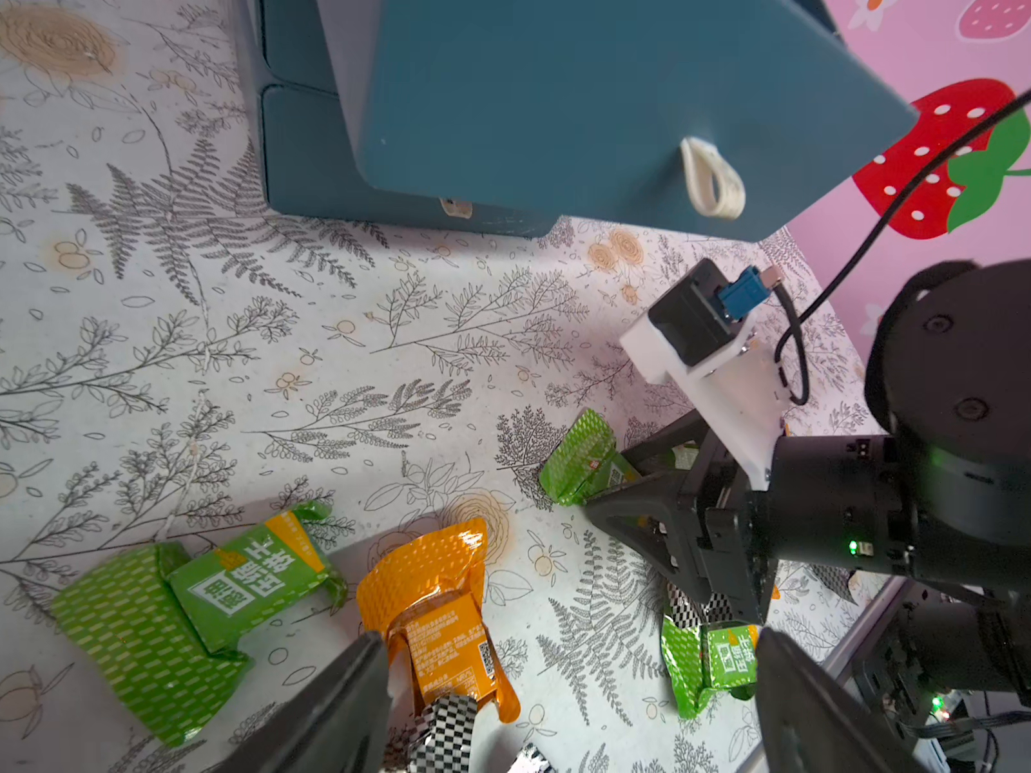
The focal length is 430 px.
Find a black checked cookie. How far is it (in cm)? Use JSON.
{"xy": [445, 729], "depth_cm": 16.9}
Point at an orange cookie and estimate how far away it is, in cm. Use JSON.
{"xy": [439, 603], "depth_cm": 19.2}
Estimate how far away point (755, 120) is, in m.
0.124
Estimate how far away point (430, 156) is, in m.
0.100
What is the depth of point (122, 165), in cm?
21.1
